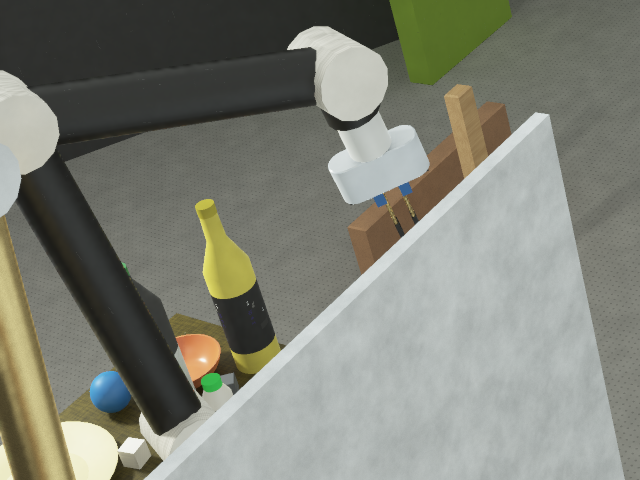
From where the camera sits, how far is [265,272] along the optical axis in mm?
4097

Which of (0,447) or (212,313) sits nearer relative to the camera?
(0,447)

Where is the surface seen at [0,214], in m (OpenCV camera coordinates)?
(-0.360, -0.029, 1.745)

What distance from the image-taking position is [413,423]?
176.8 centimetres

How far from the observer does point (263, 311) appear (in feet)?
8.01

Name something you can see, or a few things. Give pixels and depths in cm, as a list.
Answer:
- ball (109, 392): 244.4 cm
- bottle (236, 295): 239.6 cm

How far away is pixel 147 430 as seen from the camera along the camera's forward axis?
2207 millimetres

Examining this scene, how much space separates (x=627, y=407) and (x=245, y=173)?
1.66 m

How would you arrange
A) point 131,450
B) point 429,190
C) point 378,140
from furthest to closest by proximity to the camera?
point 429,190, point 131,450, point 378,140

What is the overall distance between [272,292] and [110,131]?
2.09 meters

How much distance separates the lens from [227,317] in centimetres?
242.2

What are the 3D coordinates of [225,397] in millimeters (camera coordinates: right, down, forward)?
(-141, 235, 2311)

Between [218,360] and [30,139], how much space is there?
699mm

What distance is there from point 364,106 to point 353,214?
2173 millimetres

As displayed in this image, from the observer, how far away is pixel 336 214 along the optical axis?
425.1cm

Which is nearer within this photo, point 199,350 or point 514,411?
point 514,411

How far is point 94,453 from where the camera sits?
7.852 feet

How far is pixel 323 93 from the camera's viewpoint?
2020 mm
